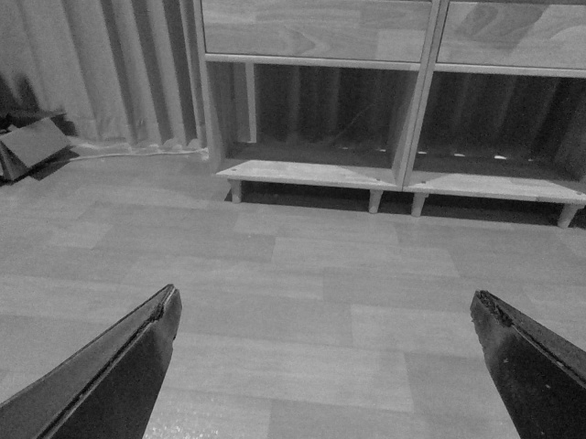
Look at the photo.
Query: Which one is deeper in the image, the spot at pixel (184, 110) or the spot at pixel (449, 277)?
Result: My answer is the spot at pixel (184, 110).
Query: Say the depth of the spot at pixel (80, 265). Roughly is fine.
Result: Estimated at 93 cm.
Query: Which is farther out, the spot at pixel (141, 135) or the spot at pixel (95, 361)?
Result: That would be the spot at pixel (141, 135).
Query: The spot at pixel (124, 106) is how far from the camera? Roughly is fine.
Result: 142 cm, roughly.
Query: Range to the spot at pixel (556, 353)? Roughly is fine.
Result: Its depth is about 7 cm.
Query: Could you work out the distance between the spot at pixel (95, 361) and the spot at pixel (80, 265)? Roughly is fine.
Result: That's roughly 101 cm.
